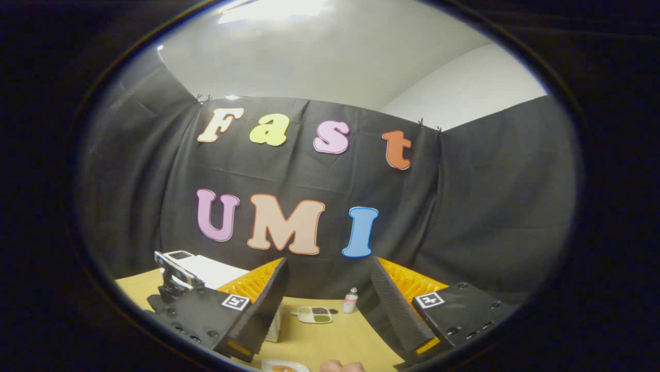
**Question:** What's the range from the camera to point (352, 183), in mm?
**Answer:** Approximately 878 millimetres

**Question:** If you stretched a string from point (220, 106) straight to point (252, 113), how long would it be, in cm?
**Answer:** Approximately 32 centimetres

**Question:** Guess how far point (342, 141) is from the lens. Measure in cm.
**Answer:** Approximately 92 centimetres

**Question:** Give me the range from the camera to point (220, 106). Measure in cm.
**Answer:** Approximately 84 centimetres

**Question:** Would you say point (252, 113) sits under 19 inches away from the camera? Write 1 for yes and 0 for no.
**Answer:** 0

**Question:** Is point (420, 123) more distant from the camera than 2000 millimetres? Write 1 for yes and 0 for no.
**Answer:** 0

